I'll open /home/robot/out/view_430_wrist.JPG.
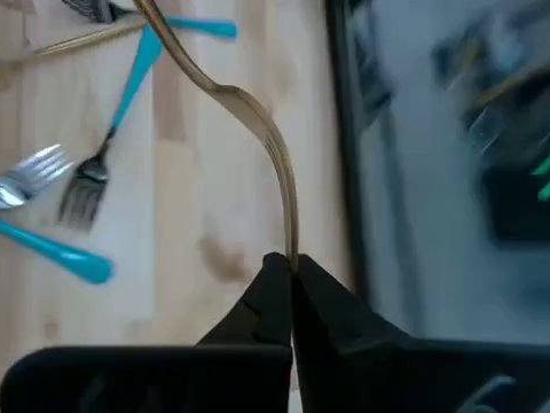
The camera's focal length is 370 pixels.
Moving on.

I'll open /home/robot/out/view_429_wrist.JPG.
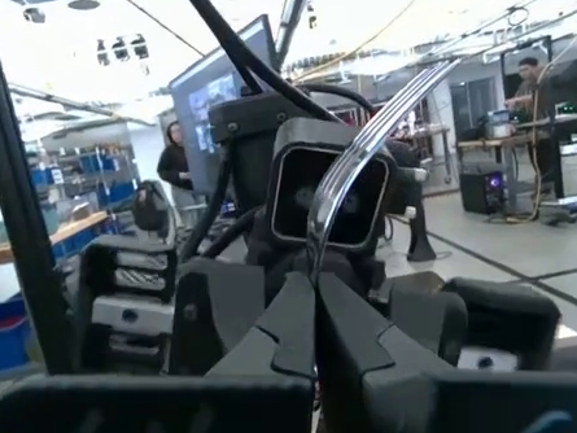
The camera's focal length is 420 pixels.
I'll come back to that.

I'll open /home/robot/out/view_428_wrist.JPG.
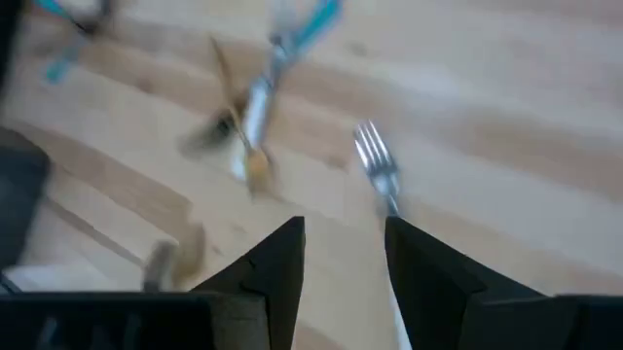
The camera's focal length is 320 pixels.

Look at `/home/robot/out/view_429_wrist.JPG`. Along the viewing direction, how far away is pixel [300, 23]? Roughly 504.7 centimeters from the viewpoint.
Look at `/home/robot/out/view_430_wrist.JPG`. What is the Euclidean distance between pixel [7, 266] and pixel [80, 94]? Best guess: 13.9 centimeters.
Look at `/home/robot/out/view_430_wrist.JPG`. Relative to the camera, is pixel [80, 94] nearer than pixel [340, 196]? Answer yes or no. yes
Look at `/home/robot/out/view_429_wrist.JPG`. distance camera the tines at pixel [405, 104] Roughly 11.8 centimeters.
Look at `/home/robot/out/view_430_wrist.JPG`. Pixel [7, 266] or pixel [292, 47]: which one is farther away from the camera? Pixel [292, 47] is further.
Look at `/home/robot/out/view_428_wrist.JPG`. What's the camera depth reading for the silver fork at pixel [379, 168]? Approximately 26.0 centimeters.
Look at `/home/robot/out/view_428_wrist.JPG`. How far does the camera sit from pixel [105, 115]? That's 38.7 centimeters.
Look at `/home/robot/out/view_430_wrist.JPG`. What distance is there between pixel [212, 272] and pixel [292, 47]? My estimate is 27.7 centimeters.
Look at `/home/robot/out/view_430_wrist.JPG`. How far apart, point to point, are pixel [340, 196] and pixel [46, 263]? 30.8 centimeters or so.
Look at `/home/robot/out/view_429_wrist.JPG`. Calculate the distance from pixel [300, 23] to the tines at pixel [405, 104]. Just about 542.2 centimeters.
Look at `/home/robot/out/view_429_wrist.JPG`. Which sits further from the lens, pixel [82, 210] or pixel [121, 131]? Pixel [121, 131], it's more distant.
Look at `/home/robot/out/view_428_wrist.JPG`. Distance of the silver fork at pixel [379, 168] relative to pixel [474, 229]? My estimate is 8.4 centimeters.
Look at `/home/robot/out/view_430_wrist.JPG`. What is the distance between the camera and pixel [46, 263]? It's 24.9 centimeters away.
